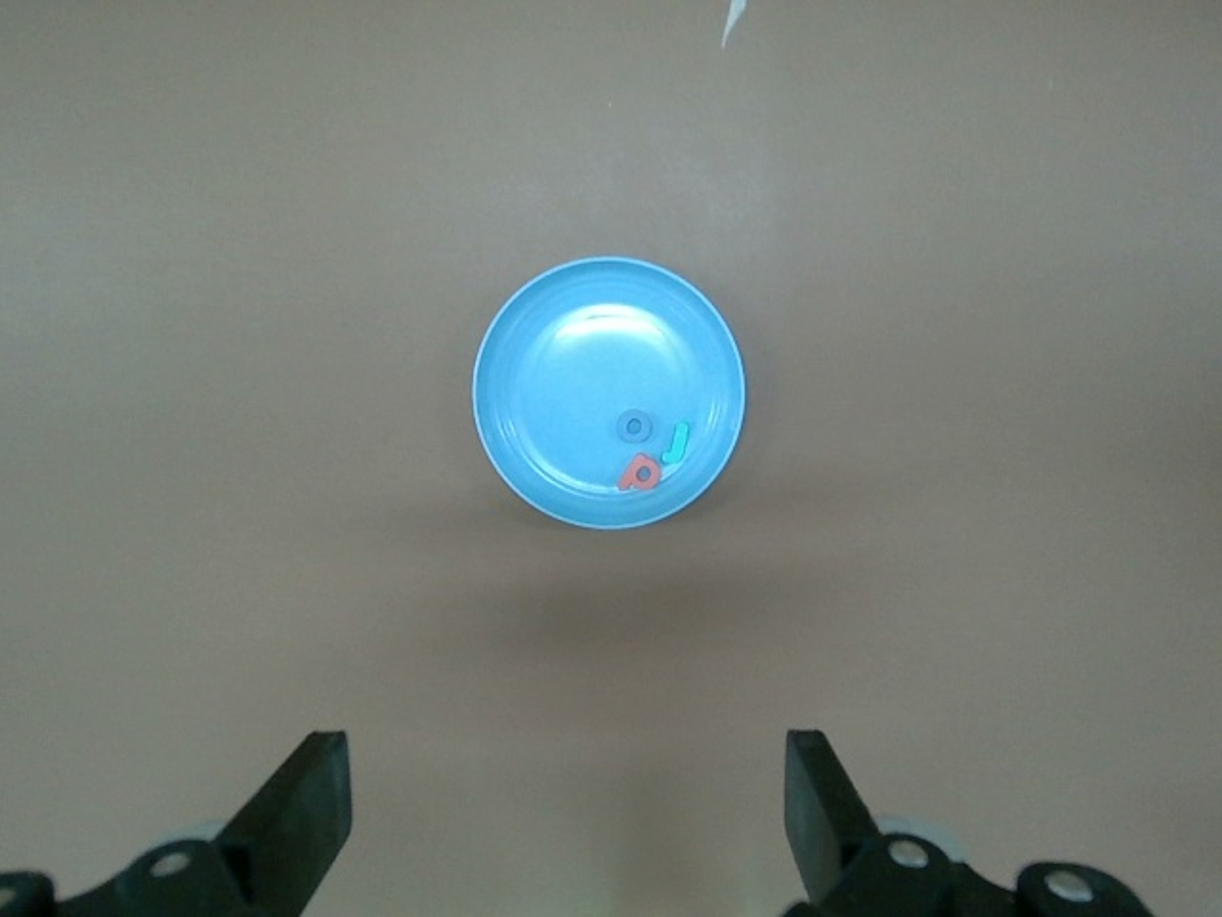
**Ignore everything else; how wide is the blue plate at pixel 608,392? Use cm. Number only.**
19.6

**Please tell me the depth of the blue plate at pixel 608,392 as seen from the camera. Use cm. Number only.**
55.6

